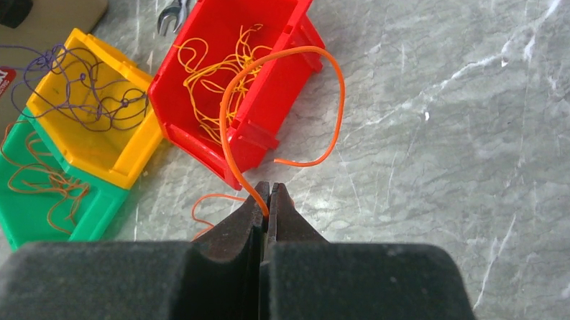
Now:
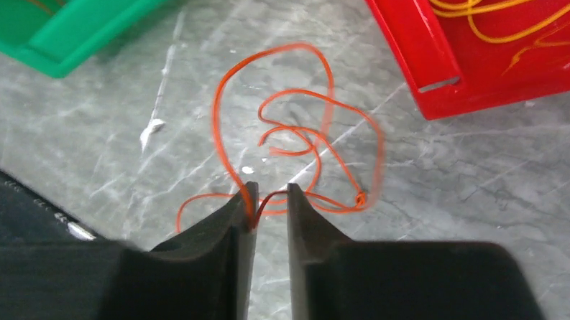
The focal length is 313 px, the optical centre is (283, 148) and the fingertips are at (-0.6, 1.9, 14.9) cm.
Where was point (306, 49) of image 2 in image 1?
[194, 192]
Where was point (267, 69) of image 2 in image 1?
[180, 213]
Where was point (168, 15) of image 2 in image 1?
[131, 212]
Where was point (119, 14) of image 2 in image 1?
[102, 216]
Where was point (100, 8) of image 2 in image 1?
[93, 217]
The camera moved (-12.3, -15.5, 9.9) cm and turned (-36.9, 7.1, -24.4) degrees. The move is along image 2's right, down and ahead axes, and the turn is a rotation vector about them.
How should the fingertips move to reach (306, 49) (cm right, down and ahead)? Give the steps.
In image 1: (194, 192)
Lens distortion: small
Corrected for the turn = (194, 192) rotated by (36.9, -7.1, 24.4) degrees = (167, -86)
Parallax in x = 167 - 306 = -139 px
Pixels from centre = 167 - 283 = -116 px
Depth = (focal length * move right - pixels from centre * move ahead) / parallax = (313 * (-12.3) - (-116) * 9.9) / (-139) = (-3849.9 - (-1148.4)) / (-139) = -2701.5 / (-139) = 19.4 cm
Right of the camera = (x - centre x) * depth / focal length = (306 - 283) * 19.4 / 313 = 1.4 cm
Down from the camera = (y - centre y) * depth / focal length = (49 - 148) * 19.4 / 313 = -6.1 cm
Offset = (right, down, depth) - fingertips = (1.4, -6.1, 19.4) - (-0.6, 1.9, 14.9) = (2.0, -8.0, 4.5) cm
Between the fingers? no
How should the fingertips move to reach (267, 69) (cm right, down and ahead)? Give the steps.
In image 1: (180, 213)
Lens distortion: small
Corrected for the turn = (180, 213) rotated by (36.9, -7.1, 24.4) degrees = (145, -67)
Parallax in y = -67 - 69 = -136 px
Pixels from centre = -67 - 148 = -215 px
Depth = (focal length * move down - pixels from centre * move ahead) / parallax = (313 * (-15.5) - (-215) * 9.9) / (-136) = (-4851.5 - (-2128.5)) / (-136) = -2723 / (-136) = 20.0 cm
Right of the camera = (x - centre x) * depth / focal length = (267 - 283) * 20.0 / 313 = -1.0 cm
Down from the camera = (y - centre y) * depth / focal length = (69 - 148) * 20.0 / 313 = -5.0 cm
Offset = (right, down, depth) - fingertips = (-1.0, -5.0, 20.0) - (-0.6, 1.9, 14.9) = (-0.4, -6.9, 5.1) cm
Between the fingers? no
